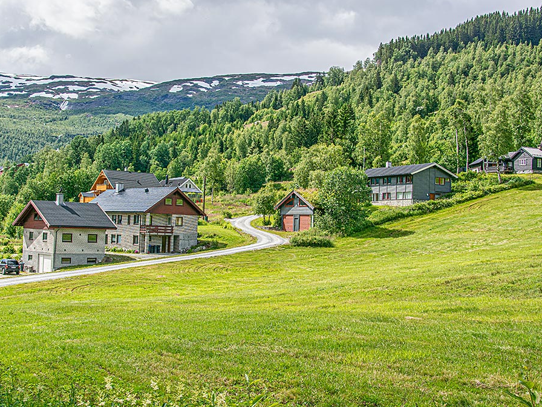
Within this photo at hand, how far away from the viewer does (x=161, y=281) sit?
3268 cm

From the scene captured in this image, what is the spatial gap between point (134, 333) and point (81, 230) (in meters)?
38.4

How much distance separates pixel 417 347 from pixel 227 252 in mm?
38022

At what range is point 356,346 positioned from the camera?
11265mm

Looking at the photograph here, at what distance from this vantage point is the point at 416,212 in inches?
2440

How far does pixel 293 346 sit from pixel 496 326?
608cm

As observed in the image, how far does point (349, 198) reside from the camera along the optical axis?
55.1 m

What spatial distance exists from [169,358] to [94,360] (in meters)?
1.80

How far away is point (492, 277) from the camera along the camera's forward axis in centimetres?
2091

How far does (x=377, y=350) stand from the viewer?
1084cm

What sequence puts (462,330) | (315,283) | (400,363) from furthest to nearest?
(315,283) → (462,330) → (400,363)

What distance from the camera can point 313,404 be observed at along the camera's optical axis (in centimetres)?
789

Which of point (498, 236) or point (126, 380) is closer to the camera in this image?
point (126, 380)

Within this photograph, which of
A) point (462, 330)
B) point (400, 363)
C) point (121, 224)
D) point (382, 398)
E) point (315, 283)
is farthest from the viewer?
point (121, 224)

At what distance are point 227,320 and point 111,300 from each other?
11474mm

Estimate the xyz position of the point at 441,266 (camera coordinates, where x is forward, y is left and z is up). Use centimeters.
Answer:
(2712, -1018, -379)

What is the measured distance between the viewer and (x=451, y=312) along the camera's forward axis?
625 inches

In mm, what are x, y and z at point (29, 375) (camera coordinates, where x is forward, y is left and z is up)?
(9180, 5177, -3688)

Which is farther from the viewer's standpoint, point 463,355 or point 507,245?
point 507,245

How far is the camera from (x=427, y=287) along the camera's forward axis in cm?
2060

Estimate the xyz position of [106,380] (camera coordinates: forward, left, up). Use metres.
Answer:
(7.09, 2.70, -2.89)

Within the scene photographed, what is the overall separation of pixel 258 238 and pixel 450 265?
36177 millimetres

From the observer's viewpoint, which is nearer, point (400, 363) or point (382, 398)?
point (382, 398)
